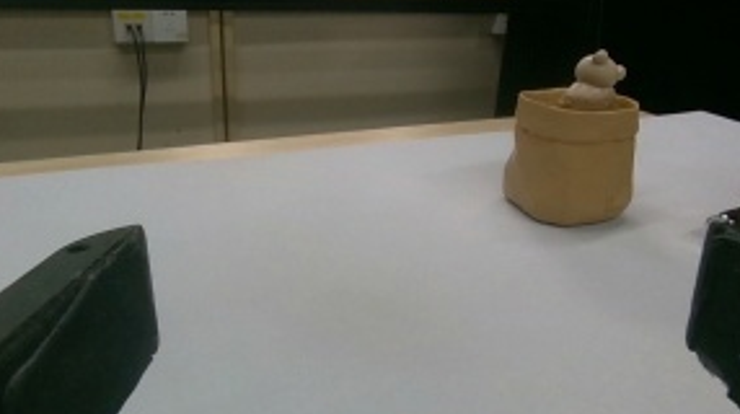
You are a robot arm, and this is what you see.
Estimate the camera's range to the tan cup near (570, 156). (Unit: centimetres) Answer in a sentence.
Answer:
From the lens, the tan cup near (570, 156) is about 34.7 centimetres away.
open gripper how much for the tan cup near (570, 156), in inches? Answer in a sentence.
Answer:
The tan cup near (570, 156) measures 3.0 inches across.
